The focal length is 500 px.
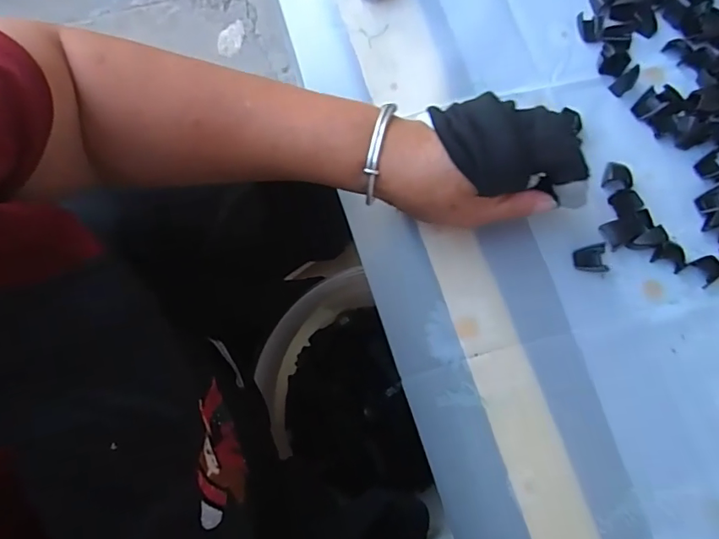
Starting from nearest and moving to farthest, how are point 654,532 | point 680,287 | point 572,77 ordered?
point 654,532 < point 680,287 < point 572,77

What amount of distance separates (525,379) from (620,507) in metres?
0.088

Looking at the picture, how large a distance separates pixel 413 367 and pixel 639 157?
0.229 m

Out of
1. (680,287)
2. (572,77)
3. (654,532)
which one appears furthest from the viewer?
(572,77)

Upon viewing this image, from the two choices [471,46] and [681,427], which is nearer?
[681,427]

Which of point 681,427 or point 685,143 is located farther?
point 685,143

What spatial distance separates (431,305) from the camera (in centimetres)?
33.6

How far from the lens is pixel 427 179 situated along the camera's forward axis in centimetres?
29.2

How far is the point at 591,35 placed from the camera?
1.303 ft

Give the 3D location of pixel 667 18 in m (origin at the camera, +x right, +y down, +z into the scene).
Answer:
(0.249, -0.203, 0.399)

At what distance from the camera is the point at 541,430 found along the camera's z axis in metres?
0.307

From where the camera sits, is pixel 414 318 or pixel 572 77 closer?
pixel 414 318

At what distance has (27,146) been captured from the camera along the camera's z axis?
0.236 metres

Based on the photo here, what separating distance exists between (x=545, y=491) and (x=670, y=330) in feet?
0.446

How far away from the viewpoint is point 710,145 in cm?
36.0

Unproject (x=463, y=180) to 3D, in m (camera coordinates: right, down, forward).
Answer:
(0.061, -0.052, 0.292)

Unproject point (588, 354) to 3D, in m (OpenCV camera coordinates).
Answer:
(0.148, 0.055, 0.320)

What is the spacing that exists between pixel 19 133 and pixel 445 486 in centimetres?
30.7

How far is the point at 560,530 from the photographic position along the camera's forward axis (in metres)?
0.290

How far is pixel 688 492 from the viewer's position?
11.55 inches

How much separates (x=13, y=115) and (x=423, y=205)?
0.209 meters

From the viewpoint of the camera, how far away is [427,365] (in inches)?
13.35

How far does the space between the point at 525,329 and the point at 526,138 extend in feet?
0.401
